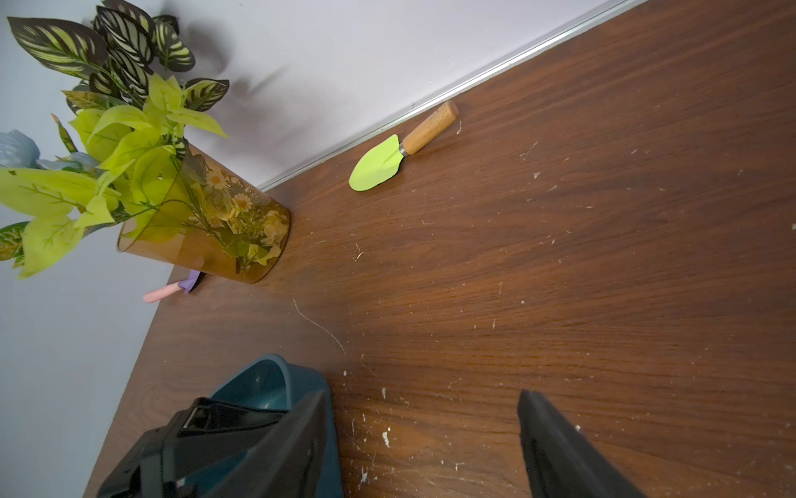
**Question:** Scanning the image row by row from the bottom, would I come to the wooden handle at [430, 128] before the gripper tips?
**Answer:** no

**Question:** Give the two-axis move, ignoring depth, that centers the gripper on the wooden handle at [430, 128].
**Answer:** 3 centimetres right / 6 centimetres up

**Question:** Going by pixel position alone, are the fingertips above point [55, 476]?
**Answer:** yes

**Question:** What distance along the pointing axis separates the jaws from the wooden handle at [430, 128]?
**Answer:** roughly 32 centimetres

